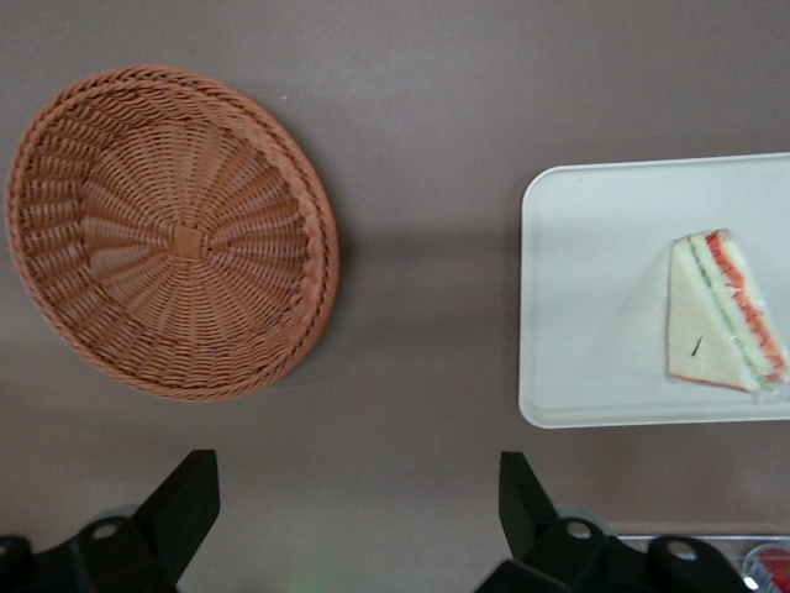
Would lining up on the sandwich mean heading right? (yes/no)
Yes.
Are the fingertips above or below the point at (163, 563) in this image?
Above.
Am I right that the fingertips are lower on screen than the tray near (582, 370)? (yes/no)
Yes.
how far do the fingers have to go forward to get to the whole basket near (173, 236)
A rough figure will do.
12 inches.
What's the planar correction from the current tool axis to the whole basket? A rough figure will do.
Left: 8 inches; up: 3 inches.
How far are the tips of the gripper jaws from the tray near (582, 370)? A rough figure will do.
15 inches.
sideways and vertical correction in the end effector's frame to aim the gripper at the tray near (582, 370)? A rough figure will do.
Right: 8 inches; down: 3 inches.
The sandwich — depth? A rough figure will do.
16 inches.
